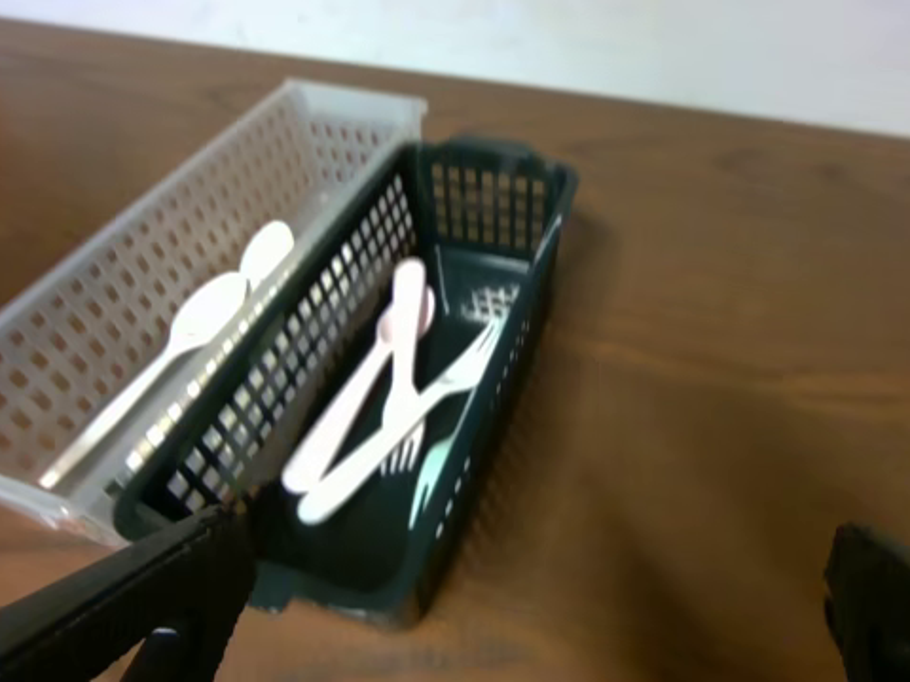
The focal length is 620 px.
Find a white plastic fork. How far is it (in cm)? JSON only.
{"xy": [327, 495], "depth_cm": 33.1}
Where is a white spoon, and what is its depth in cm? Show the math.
Location: (260, 249)
Endpoints: (245, 273), (287, 226)
Size in pixels = sqrt((287 - 245)^2 + (273 - 226)^2) = 63 px
True size ≈ 4.7 cm
Depth = focal length * true size / size in pixels = 620 * 4.7 / 63 = 46.3 cm
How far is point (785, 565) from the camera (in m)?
0.31
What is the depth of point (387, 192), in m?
0.40
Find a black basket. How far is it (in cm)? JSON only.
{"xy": [461, 205], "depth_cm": 43.6}
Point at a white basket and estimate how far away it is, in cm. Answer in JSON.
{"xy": [50, 358], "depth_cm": 33.3}
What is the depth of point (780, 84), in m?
0.57
